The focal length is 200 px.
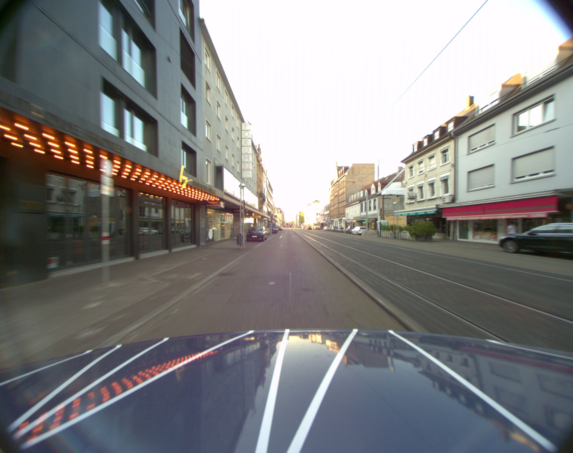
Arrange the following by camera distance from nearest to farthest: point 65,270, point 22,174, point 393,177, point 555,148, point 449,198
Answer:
point 22,174, point 65,270, point 555,148, point 449,198, point 393,177

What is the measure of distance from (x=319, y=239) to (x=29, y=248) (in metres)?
19.5

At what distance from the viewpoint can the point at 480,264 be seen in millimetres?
8072

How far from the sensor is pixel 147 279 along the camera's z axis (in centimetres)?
636

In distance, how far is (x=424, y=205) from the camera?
2450 cm

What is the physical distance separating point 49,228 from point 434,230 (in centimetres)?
2485

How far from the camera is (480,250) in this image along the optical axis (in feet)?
42.5

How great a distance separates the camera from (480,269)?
7.09 m

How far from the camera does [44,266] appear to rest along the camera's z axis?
5.38 m

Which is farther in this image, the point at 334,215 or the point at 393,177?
the point at 334,215

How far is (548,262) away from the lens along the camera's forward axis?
930 cm

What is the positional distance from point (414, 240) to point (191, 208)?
20698 mm

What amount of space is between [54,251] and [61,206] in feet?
4.48

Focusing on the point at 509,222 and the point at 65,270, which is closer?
the point at 65,270

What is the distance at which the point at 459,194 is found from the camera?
19.3 metres

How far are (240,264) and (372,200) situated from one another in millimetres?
36699

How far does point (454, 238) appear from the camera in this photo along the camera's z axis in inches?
781

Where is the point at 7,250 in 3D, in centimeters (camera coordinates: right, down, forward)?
(-658, 51, 472)

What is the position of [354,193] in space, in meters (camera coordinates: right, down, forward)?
(19.41, -10.28, 58.18)

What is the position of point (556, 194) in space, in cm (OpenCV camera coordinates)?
(1488, -188, 1112)

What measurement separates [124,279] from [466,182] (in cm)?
2550

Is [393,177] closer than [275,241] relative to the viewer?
No

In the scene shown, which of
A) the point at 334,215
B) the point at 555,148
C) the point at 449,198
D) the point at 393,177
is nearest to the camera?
the point at 555,148
